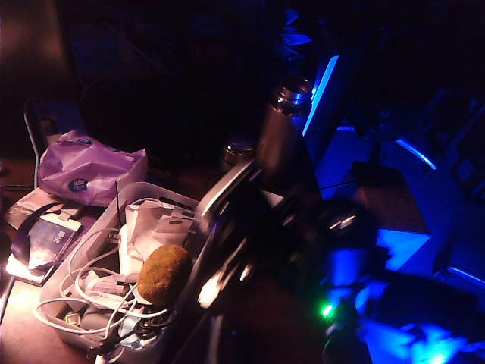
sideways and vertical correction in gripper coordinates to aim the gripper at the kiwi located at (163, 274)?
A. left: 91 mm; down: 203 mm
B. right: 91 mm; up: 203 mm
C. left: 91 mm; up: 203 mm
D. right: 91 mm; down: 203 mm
A.
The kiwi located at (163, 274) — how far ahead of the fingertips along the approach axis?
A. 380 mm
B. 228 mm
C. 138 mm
B.
